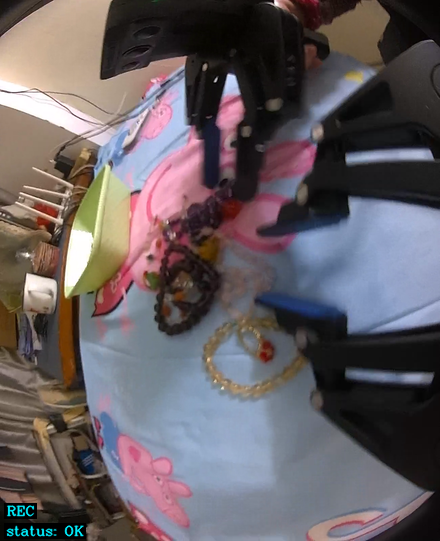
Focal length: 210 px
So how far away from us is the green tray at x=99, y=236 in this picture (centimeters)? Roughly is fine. approx. 20 cm
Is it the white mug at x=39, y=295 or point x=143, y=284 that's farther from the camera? the white mug at x=39, y=295
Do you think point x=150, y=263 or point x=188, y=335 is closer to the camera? point x=188, y=335
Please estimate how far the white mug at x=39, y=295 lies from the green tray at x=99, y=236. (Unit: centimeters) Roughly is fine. approx. 30 cm
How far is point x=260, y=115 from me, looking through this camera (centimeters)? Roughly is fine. approx. 9 cm
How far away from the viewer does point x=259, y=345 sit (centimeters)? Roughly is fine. approx. 12 cm
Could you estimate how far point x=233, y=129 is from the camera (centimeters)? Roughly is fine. approx. 17 cm
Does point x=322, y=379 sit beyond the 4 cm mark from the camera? yep
